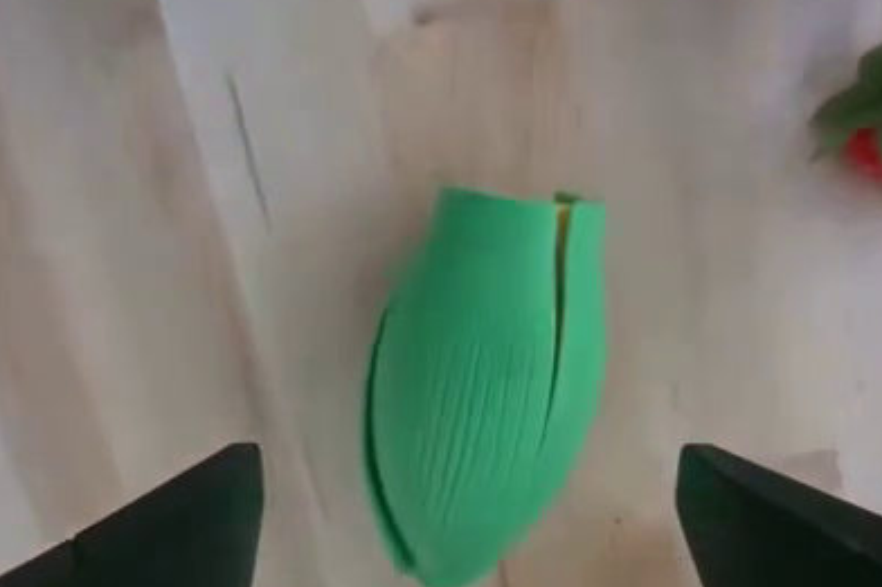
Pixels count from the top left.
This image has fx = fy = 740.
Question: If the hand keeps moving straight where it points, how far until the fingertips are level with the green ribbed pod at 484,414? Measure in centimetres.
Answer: 3.0 centimetres.

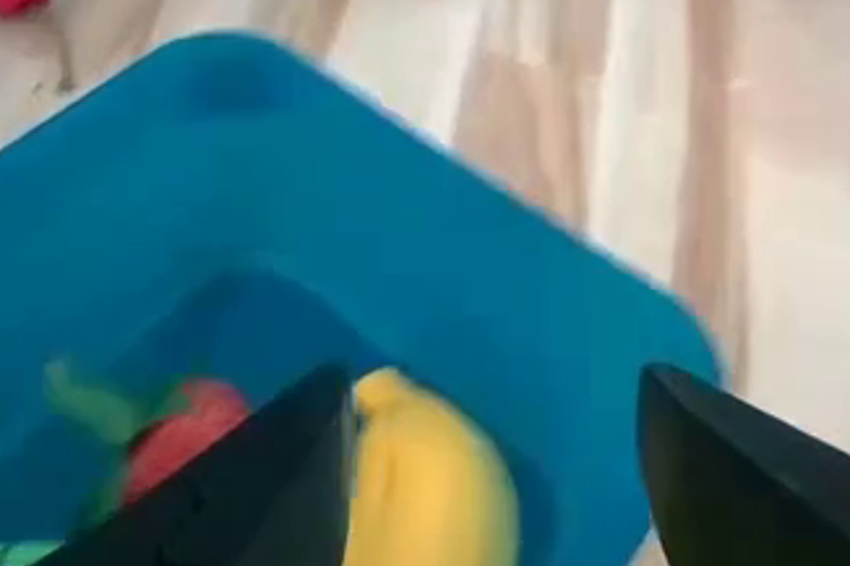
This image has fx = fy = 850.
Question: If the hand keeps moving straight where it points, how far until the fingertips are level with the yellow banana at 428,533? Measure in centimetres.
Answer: 3.0 centimetres.

